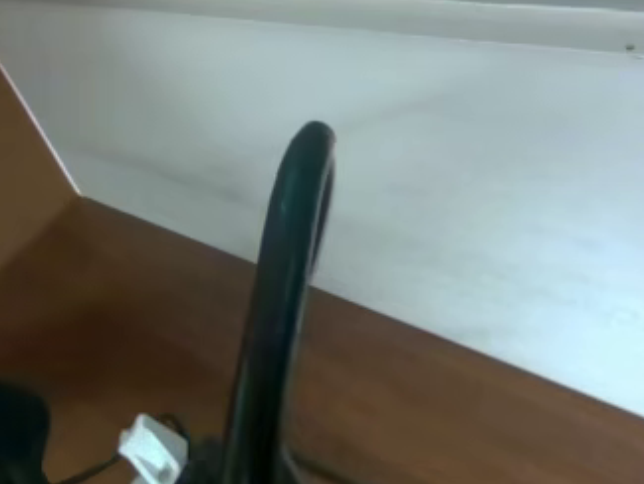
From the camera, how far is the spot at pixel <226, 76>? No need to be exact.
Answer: roughly 62 centimetres
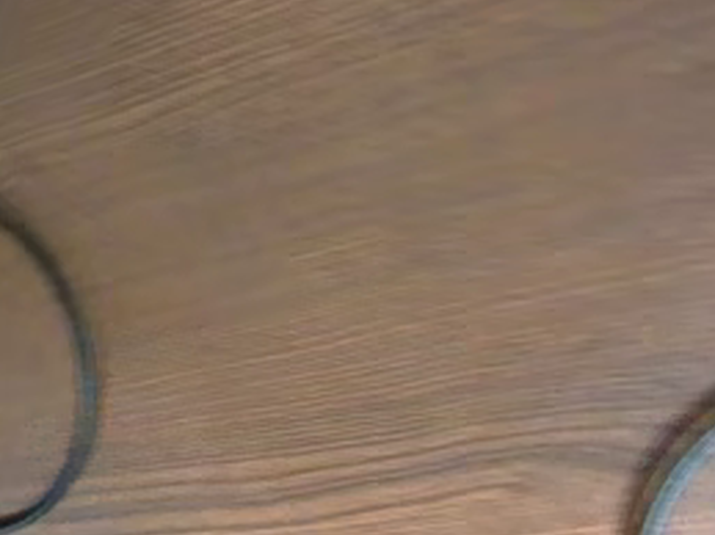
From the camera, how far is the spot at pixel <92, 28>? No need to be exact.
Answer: roughly 37 centimetres
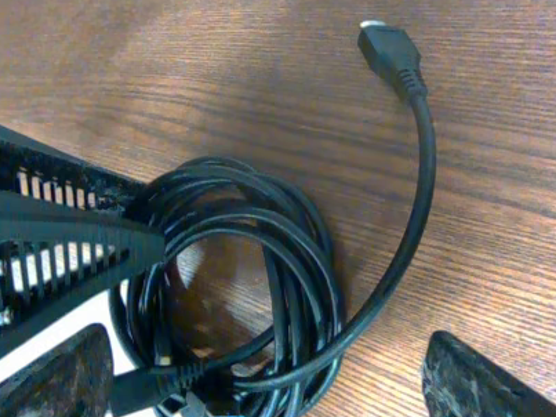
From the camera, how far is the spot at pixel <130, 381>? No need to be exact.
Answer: roughly 18 centimetres
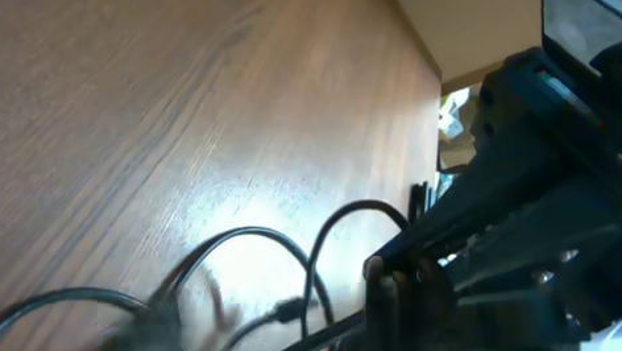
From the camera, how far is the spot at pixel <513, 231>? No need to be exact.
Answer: roughly 14 centimetres
